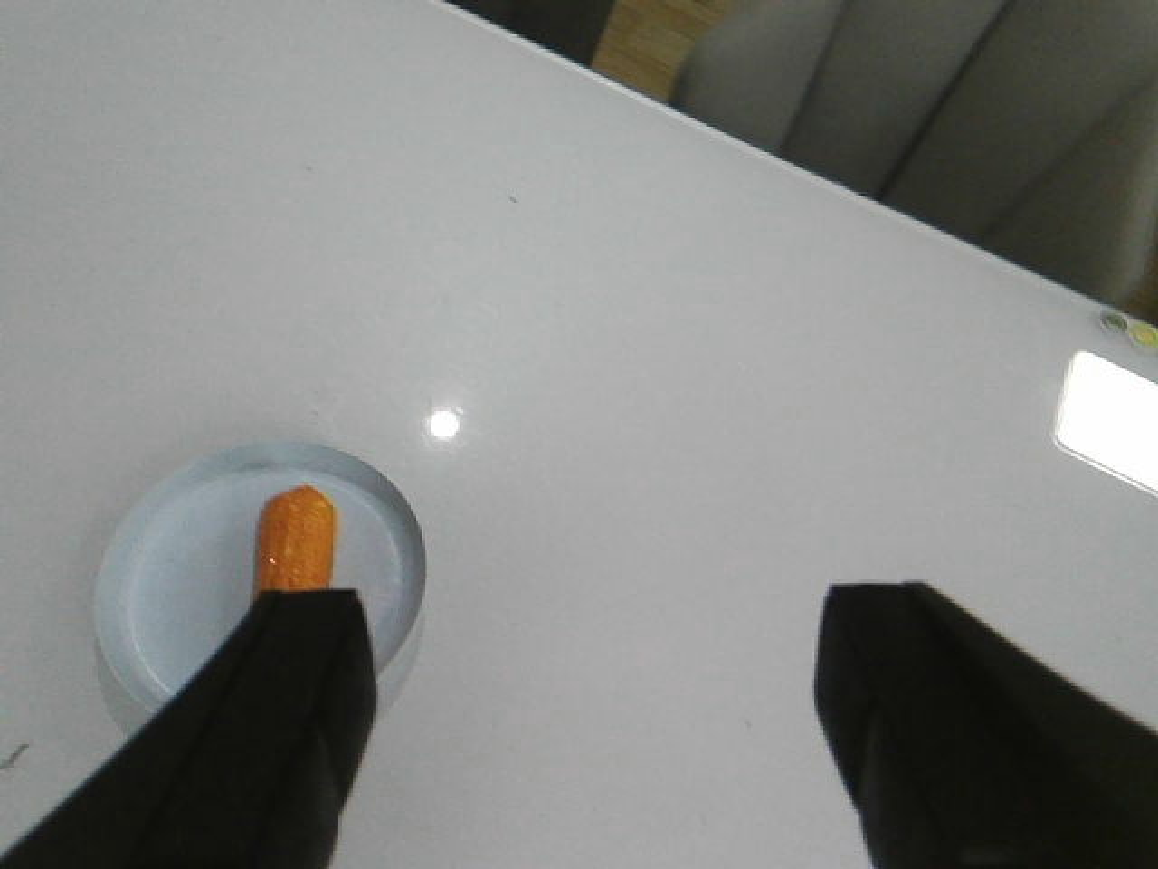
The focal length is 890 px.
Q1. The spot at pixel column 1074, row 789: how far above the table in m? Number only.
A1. 0.477

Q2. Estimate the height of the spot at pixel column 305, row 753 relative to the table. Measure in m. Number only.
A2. 0.452

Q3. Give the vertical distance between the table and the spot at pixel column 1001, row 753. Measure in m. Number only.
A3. 0.469

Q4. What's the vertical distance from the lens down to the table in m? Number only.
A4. 0.546

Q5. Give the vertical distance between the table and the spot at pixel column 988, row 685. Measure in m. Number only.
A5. 0.466

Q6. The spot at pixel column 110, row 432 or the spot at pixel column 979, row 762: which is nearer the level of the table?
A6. spot at pixel column 110, row 432

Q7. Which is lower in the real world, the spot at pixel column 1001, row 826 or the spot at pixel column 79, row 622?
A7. spot at pixel column 79, row 622

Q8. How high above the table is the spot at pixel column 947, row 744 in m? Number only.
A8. 0.466

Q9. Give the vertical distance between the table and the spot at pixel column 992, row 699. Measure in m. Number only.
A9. 0.467

